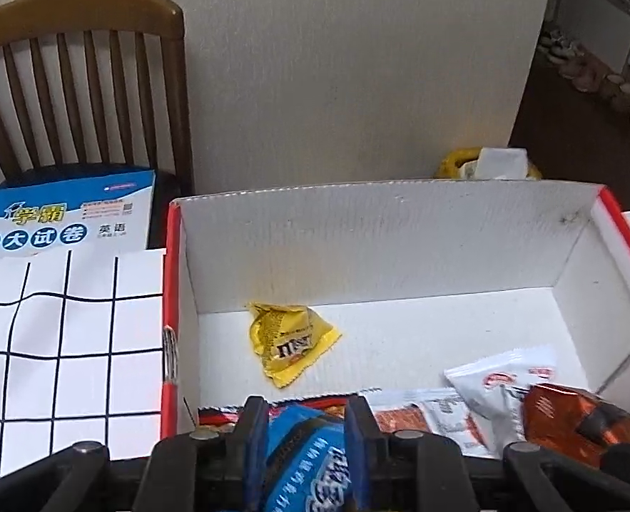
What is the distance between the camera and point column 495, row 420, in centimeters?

approx. 28.9 centimeters

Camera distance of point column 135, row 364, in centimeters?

approx. 33.7 centimeters

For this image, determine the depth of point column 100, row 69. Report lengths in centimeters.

approx. 87.5 centimeters

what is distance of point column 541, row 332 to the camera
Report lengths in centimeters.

approx. 36.7 centimeters

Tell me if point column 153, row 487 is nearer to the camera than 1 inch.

no

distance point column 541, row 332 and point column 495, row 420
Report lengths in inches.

approx. 4.2 inches

